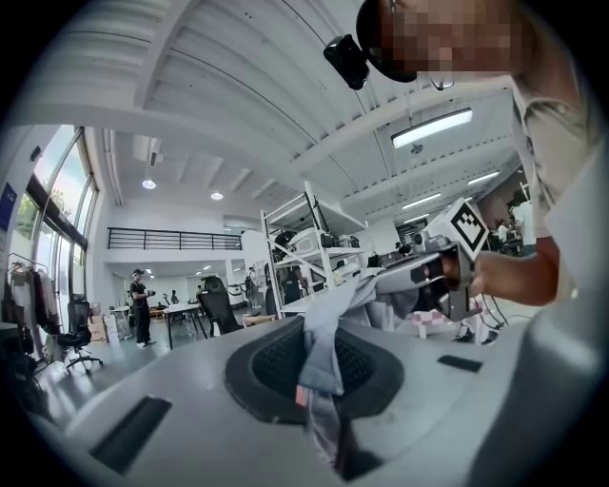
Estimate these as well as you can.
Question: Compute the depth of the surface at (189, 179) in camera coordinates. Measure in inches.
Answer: Approximately 203.3 inches.

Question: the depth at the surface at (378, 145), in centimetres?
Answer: 180.5 centimetres, roughly.

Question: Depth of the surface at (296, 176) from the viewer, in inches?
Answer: Looks like 78.5 inches.

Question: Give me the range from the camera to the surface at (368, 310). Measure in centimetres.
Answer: I'd say 16.6 centimetres.

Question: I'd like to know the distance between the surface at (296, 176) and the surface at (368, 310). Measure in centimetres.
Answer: Straight line: 213.8 centimetres.

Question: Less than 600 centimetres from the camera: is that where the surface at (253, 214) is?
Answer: No

